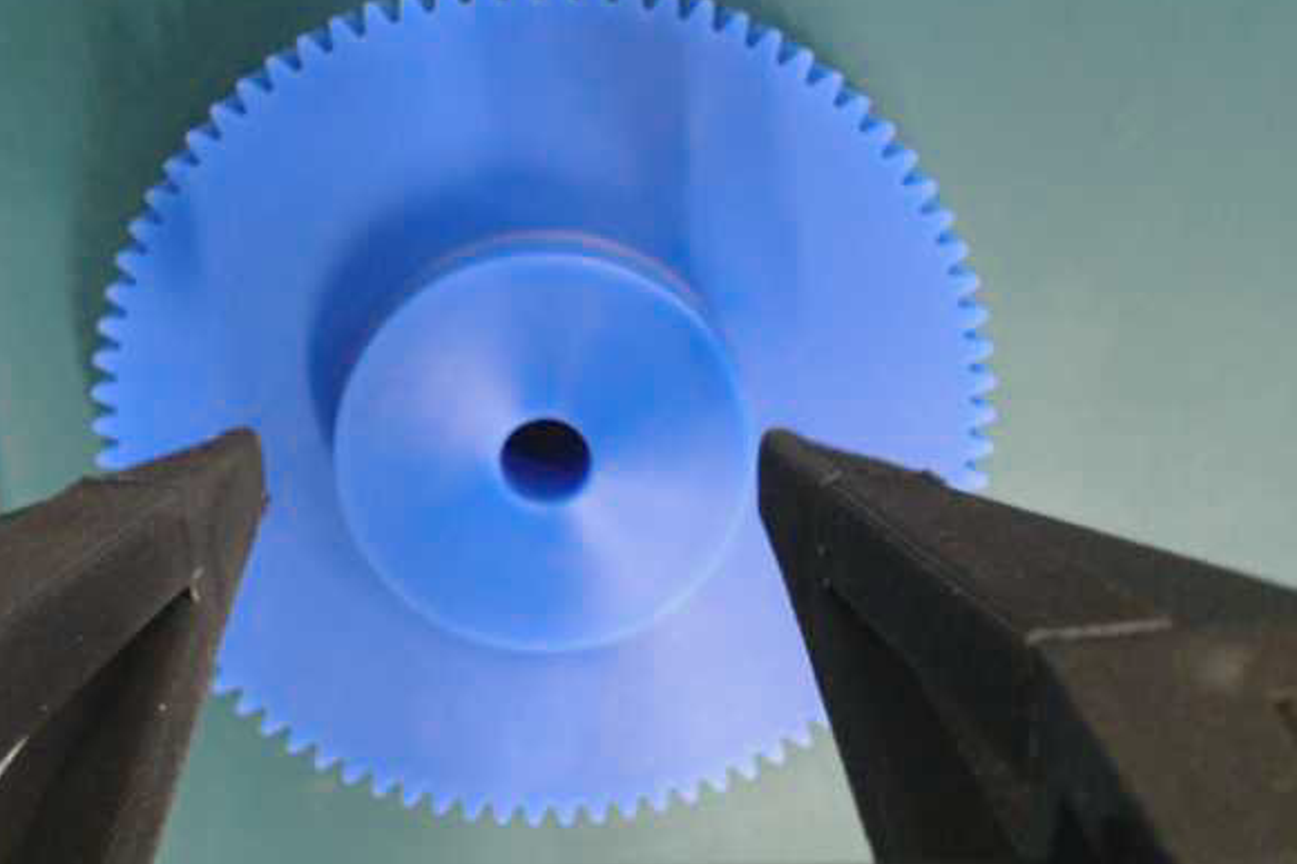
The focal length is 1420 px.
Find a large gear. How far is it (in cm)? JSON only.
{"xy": [510, 255], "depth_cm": 19.1}
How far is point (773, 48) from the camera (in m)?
0.194
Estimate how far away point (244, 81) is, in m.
0.193
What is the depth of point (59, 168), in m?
0.207
